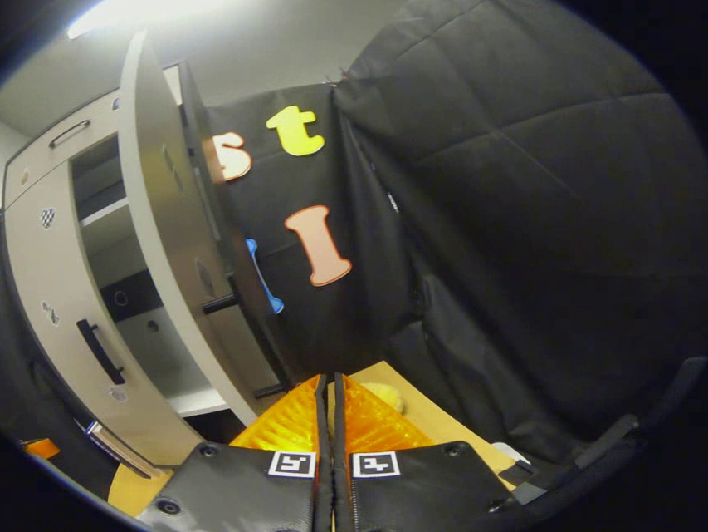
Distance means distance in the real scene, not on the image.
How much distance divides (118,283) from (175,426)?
1.494ft

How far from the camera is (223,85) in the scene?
0.833 m

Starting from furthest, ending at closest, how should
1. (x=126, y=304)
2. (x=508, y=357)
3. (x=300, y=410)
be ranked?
(x=508, y=357)
(x=126, y=304)
(x=300, y=410)

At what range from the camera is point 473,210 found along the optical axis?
2.257 ft

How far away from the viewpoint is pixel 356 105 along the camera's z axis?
92.2 cm

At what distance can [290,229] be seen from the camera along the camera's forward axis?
925 mm

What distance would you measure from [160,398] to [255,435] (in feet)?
1.549

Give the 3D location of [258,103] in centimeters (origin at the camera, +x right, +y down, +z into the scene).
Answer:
(-38.5, -78.2, 88.0)

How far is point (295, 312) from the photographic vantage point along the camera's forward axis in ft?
3.032

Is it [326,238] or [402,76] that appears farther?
[326,238]

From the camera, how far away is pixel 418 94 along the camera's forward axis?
2.054ft

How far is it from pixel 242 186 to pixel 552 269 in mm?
993

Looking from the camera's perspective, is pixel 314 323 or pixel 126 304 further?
pixel 314 323

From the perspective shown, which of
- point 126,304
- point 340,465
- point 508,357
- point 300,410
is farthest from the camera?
point 508,357

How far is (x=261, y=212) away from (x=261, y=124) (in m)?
0.434

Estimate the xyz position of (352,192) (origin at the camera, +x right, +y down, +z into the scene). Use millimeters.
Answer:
(-3, -344, 1065)

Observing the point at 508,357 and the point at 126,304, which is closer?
the point at 126,304

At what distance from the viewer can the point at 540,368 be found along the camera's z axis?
26.30 inches

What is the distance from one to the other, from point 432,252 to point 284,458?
98.5cm

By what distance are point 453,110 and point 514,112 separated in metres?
0.187

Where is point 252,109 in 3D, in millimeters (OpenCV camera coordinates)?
(-402, -739, 870)

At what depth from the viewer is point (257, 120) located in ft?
2.882

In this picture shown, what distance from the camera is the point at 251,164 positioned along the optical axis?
86.4 centimetres
